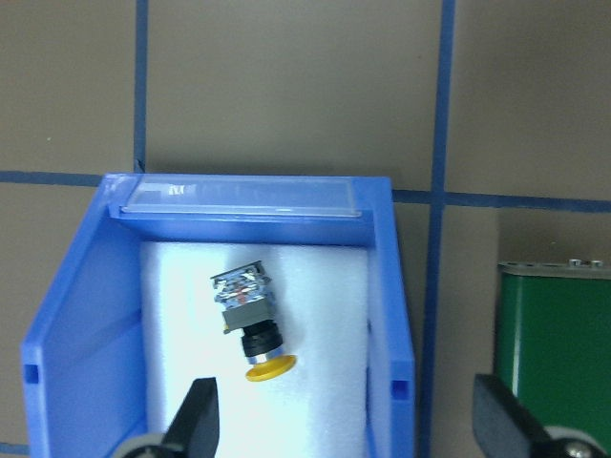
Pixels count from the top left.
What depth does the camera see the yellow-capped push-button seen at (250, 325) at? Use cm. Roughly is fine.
31cm
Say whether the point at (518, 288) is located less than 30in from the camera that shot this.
yes
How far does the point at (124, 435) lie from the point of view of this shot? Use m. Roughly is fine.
0.32m
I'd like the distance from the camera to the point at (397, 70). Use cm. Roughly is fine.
34cm
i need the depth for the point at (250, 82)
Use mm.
351mm
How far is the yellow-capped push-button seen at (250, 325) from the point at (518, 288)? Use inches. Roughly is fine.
7in
